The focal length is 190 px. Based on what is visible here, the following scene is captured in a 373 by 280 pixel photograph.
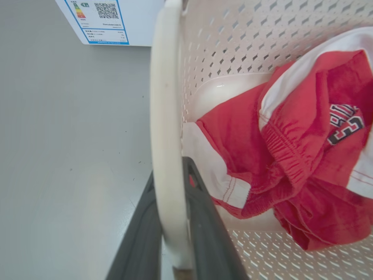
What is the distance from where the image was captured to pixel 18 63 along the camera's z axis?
213mm

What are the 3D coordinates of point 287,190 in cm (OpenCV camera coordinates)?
(8.4, 4.2, 16.3)

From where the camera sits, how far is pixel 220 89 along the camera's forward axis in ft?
0.670

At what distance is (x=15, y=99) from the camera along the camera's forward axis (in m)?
0.211

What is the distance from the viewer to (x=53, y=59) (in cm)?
21.8

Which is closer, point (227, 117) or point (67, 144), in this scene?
point (227, 117)

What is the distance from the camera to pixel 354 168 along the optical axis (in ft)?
0.526

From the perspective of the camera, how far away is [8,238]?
0.202m

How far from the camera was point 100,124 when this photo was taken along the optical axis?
22.0 centimetres

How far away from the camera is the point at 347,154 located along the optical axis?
16.5cm

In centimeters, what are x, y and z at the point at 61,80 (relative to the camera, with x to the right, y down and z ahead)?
(-15.0, -7.2, 21.7)

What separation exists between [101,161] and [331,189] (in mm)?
235

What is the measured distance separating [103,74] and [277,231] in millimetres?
263

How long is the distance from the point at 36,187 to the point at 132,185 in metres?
0.110

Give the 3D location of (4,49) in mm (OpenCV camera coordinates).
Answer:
(-226, -112, 212)

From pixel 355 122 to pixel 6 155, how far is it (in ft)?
1.179

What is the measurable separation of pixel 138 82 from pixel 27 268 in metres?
0.249

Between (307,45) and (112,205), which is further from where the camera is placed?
(112,205)

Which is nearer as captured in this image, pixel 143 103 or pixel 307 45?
pixel 307 45

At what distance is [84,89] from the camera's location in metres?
0.220

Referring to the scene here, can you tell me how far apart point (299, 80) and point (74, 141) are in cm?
24.1
